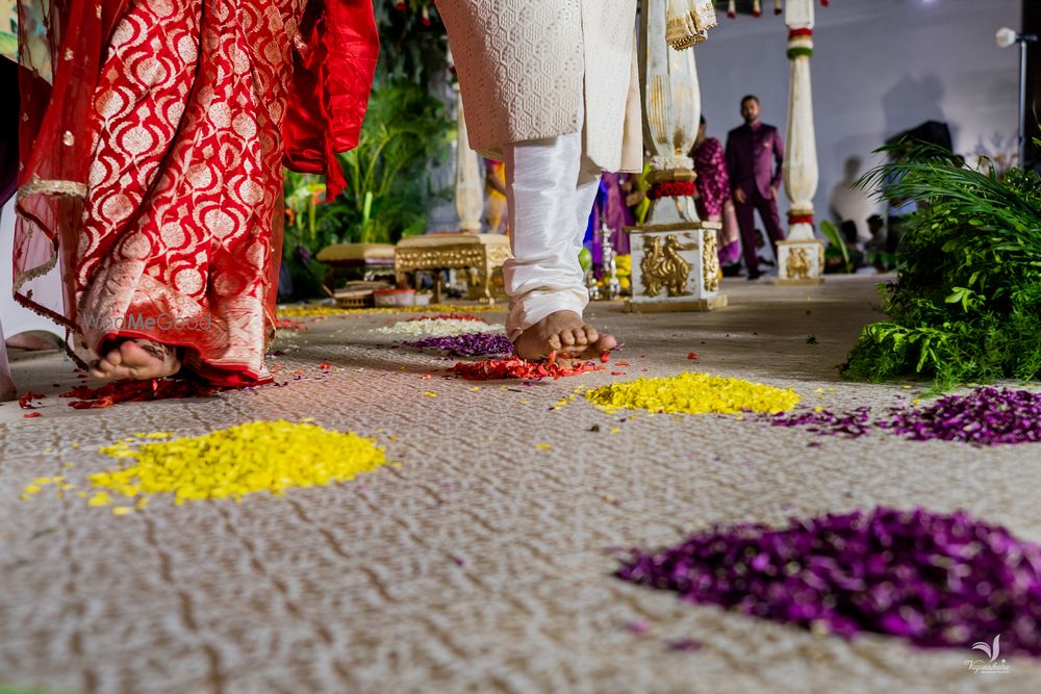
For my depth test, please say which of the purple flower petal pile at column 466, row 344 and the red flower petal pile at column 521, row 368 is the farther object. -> purple flower petal pile
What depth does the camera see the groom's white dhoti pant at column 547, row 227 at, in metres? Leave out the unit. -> 1.965
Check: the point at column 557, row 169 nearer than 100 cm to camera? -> no
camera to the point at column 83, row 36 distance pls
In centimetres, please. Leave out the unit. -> 175.5
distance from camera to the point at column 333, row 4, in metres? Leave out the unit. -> 2.040
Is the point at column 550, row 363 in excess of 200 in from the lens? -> no
